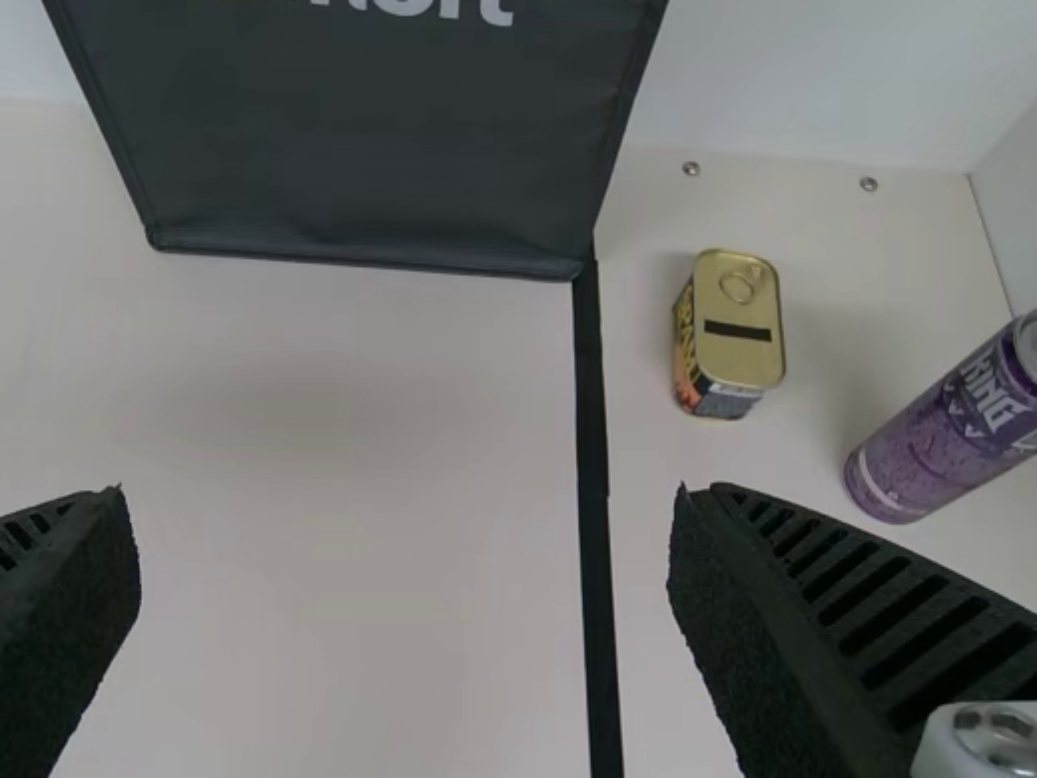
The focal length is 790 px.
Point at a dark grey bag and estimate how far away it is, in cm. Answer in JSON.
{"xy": [359, 148], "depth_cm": 44.9}
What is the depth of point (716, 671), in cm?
9.7
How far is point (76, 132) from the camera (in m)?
0.568
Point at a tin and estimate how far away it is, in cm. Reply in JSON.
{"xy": [740, 328], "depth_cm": 48.2}
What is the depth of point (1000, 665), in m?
0.074
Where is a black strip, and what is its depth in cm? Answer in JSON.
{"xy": [597, 581], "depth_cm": 45.3}
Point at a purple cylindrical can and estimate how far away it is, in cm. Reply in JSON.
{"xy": [976, 417], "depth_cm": 38.7}
